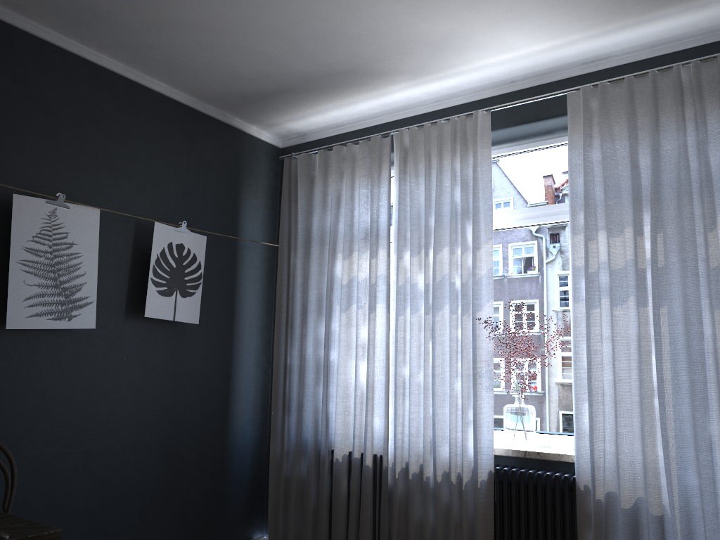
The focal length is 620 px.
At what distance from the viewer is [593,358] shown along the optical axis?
3096 millimetres

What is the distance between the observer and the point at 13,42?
3.18 m

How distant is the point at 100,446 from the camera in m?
3.43

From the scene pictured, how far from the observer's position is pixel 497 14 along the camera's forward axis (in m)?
3.08

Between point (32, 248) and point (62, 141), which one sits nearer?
point (32, 248)

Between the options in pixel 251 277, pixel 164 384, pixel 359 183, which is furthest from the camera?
pixel 251 277

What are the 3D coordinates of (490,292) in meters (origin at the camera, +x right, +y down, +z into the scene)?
(0.74, 0.07, 3.52)

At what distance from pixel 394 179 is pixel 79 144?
1860 mm

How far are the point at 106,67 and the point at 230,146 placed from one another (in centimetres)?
100

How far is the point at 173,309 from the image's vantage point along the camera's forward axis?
3763 millimetres

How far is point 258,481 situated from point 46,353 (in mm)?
1823

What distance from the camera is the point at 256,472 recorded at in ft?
14.4

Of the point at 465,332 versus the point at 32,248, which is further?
the point at 465,332

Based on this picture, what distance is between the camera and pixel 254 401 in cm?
443

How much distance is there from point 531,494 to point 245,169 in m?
2.87

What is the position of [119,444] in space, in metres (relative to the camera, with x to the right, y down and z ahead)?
(-1.36, 0.93, 3.53)

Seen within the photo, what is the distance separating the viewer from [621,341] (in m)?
3.04

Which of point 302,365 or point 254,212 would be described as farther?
point 254,212

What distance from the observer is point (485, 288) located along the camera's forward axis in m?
3.52

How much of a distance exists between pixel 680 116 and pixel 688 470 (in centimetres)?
167

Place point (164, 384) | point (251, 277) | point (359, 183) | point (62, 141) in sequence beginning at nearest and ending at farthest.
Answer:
point (62, 141)
point (164, 384)
point (359, 183)
point (251, 277)

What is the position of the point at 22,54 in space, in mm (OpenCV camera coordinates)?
(-1743, -1163, 3216)

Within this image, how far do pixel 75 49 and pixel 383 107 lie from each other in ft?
6.18
